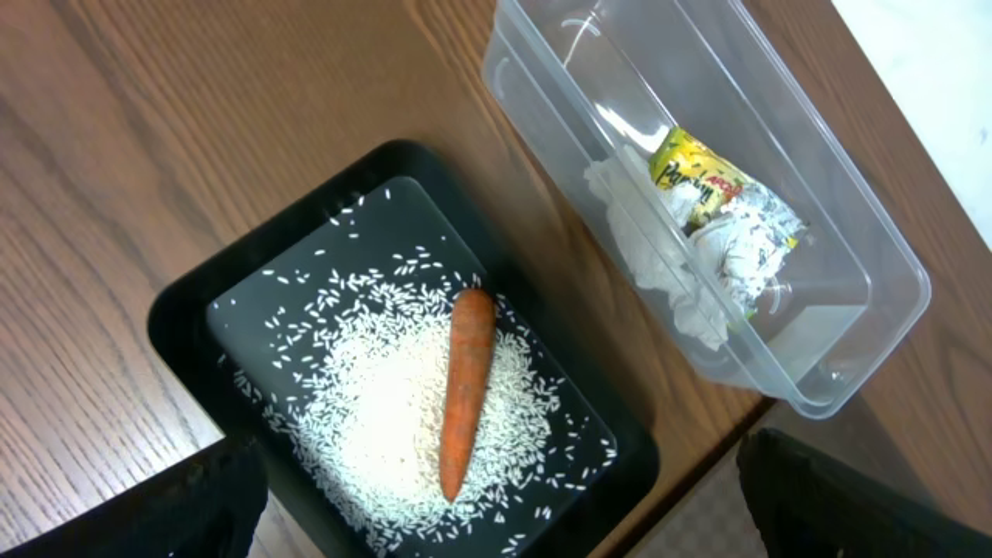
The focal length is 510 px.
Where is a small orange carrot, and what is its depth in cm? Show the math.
Pixel: (473, 315)
Endpoints: (458, 494), (476, 290)
Size in pixels = √((476 − 458)² + (494 − 290)²) = 205 px
Real size ≈ 12.7 cm
Distance = focal length × real size / size in pixels = 510 × 12.7 / 205 = 31.6 cm
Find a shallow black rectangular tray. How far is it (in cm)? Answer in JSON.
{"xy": [183, 341], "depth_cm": 28.7}
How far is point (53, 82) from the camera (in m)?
0.296
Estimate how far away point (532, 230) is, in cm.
35.7
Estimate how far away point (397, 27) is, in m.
0.351
